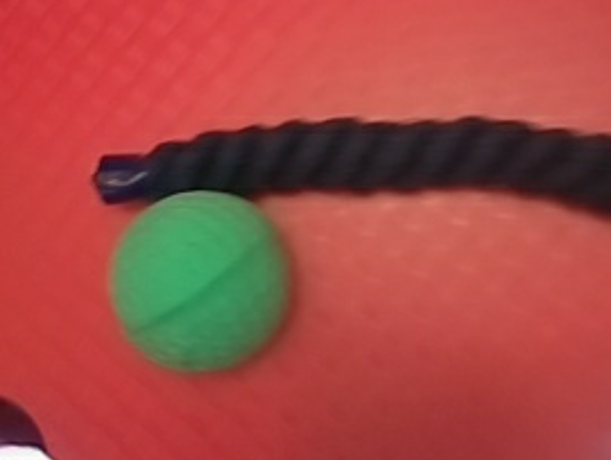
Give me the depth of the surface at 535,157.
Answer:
That's 0.187 metres.
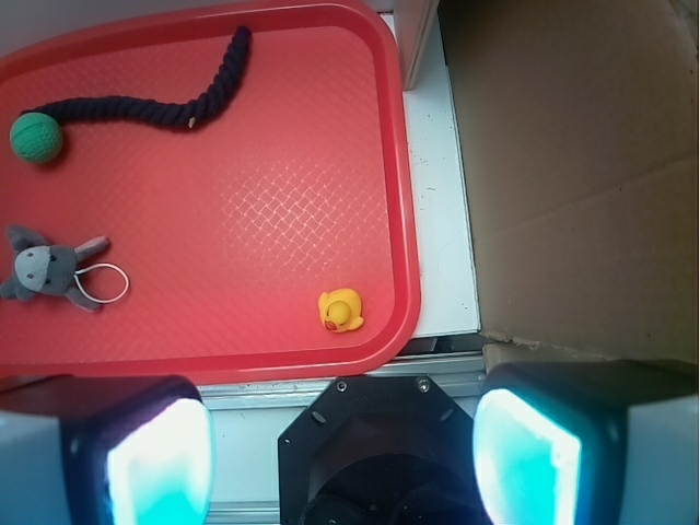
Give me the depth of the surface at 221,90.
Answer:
That's 0.292 metres.
